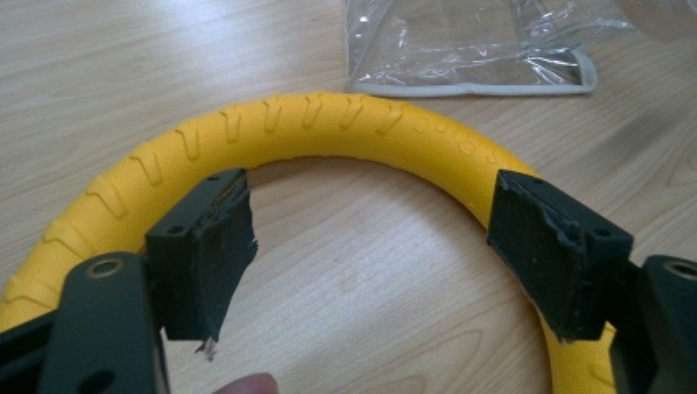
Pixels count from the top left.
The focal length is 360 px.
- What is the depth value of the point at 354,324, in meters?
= 0.189
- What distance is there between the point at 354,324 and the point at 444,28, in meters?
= 0.284
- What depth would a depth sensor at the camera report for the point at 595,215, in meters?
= 0.077
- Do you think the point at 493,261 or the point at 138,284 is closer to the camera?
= point at 138,284
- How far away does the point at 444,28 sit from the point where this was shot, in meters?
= 0.336
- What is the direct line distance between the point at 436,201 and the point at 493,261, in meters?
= 0.051
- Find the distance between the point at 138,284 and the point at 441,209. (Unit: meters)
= 0.192
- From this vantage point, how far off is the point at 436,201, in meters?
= 0.232
